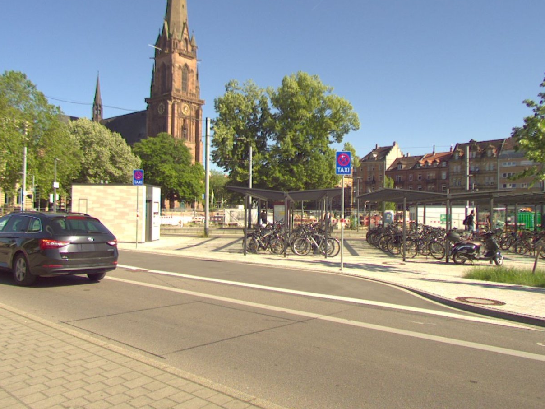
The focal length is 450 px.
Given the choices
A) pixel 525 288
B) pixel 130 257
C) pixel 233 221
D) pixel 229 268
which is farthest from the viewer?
pixel 233 221

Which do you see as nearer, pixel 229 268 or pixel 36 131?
pixel 229 268

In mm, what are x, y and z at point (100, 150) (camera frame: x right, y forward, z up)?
(-26749, 69057, 8174)

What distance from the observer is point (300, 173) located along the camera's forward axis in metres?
57.1

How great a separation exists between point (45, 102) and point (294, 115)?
3588cm

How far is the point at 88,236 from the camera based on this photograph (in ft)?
29.0

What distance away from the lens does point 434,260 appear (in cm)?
1686

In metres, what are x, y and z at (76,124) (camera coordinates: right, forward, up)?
(-31.76, 71.33, 12.58)

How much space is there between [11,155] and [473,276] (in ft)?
224

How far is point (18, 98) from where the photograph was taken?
2431 inches

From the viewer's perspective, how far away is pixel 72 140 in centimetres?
6885

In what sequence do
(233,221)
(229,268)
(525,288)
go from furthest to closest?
(233,221) > (229,268) > (525,288)

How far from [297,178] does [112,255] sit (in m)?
51.1

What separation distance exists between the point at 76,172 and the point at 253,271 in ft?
231

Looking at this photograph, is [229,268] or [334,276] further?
[229,268]

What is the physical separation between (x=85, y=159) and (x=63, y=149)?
14.4 feet

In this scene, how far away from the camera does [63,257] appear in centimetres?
839

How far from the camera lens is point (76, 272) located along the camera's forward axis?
868cm

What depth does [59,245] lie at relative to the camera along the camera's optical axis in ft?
27.4

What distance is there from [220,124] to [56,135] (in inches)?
971

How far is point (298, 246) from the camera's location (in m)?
17.3

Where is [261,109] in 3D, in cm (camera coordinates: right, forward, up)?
(-166, 6893, 1423)

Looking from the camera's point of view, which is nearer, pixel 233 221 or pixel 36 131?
pixel 233 221
